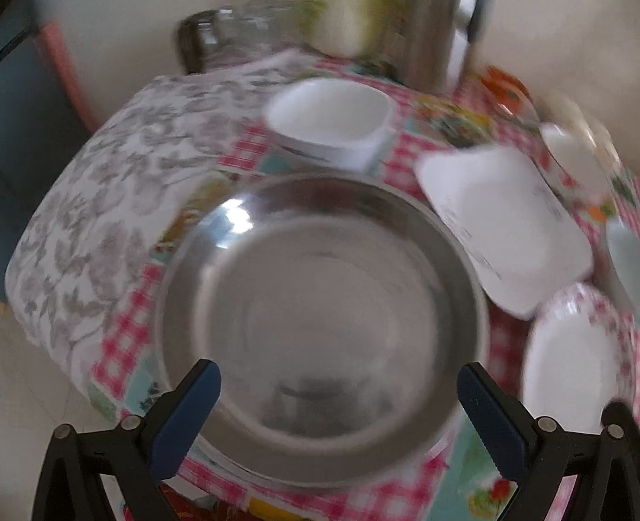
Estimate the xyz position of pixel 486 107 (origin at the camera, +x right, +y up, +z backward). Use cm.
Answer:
(25.3, 24.3, -34.0)

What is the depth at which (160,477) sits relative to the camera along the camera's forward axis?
5.2 cm

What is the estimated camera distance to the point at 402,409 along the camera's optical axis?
170 millimetres

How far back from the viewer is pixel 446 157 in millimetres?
245

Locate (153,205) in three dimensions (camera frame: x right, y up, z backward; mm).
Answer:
(-177, 60, -263)

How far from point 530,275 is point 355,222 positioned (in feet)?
0.557

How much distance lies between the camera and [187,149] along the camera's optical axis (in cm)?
29.9

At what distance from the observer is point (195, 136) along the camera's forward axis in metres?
0.310

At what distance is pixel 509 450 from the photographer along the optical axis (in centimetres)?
5.4

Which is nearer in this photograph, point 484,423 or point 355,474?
point 484,423

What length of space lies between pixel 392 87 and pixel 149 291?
0.398m

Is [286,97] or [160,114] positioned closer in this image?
[286,97]

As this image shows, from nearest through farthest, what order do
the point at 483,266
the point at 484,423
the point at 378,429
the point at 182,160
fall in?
1. the point at 484,423
2. the point at 378,429
3. the point at 483,266
4. the point at 182,160

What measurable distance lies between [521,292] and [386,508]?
19.5cm

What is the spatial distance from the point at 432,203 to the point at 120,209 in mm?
325

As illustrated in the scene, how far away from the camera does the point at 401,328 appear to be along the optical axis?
19.8 centimetres

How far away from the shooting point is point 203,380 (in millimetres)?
89

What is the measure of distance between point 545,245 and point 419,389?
0.195 metres

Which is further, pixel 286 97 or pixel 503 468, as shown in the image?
pixel 286 97

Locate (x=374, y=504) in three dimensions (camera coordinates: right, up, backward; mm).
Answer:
(35, -163, -136)

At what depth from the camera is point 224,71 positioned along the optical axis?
1.231 ft

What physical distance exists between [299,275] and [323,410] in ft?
0.335

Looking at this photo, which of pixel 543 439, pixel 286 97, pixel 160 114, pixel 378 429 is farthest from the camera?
pixel 160 114
